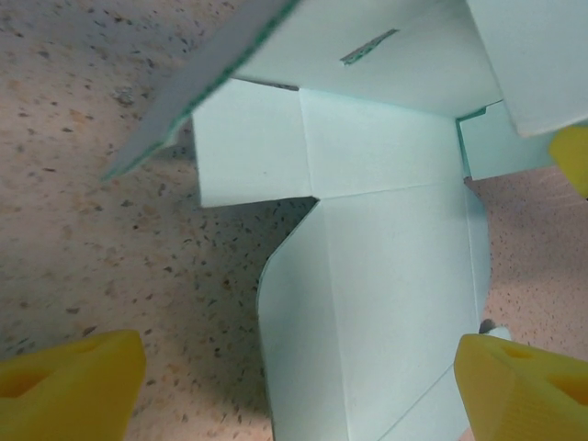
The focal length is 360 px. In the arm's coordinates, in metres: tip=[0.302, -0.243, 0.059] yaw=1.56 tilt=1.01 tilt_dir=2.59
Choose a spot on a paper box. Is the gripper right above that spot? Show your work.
Paper box: at (345, 112)
Spot straight below the gripper: (214, 348)
Error right in the image ~ 0.030 m
Error up in the image ~ 0.092 m
Image right, in the arm's axes = (cos(yaw), sin(yaw)) = (cos(1.56), sin(1.56)) = (0.011, 1.000)
Image up, in the arm's axes = (-sin(yaw), cos(yaw)) = (-1.000, 0.011)
Move = error right * image right + error up * image up = 0.030 * (0.011, 1.000) + 0.092 * (-1.000, 0.011) = (-0.092, 0.031) m
Target = tip + move = (0.302, -0.243) + (-0.092, 0.031) = (0.210, -0.212) m
Length of the move = sqrt((-0.092)**2 + 0.031**2) = 0.097 m
Lined up (within 0.02 m)? 0.097 >= 0.02, so no
